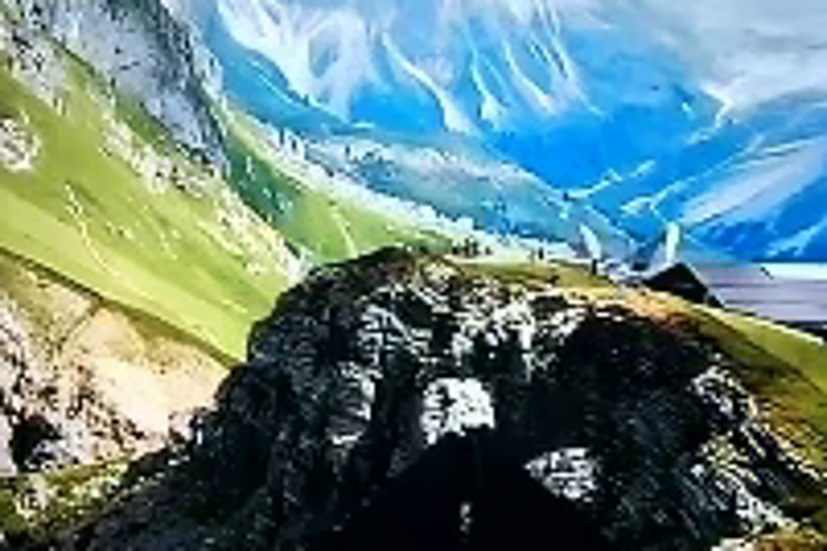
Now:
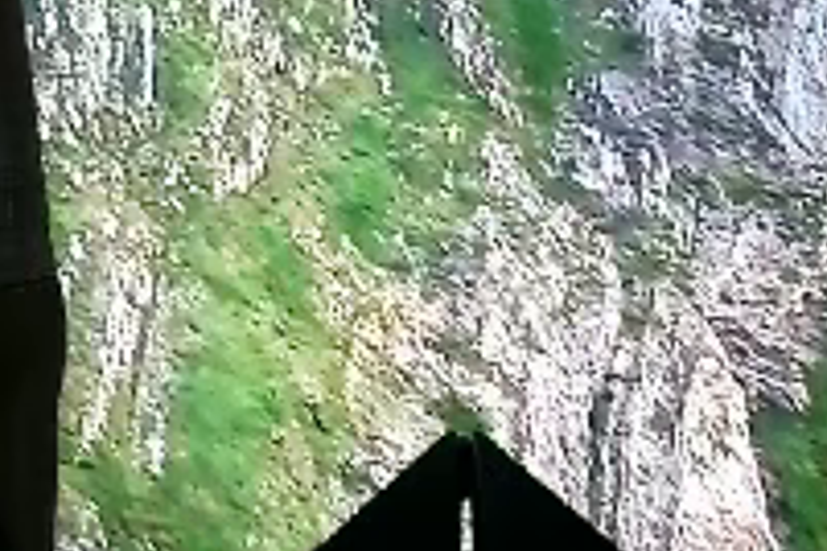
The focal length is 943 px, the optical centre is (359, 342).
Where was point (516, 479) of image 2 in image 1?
on the gripper
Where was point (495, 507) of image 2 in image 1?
on the gripper
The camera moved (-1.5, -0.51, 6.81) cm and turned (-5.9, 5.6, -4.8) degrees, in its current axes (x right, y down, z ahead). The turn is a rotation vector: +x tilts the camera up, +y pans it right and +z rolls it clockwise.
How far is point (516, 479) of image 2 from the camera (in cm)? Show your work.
Match in image 1: it moves with the camera, so can't triangulate
Depth by eye ≈ 14.1 cm
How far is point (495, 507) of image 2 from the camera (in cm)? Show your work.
Match in image 1: it moves with the camera, so can't triangulate
Depth by eye ≈ 13.4 cm
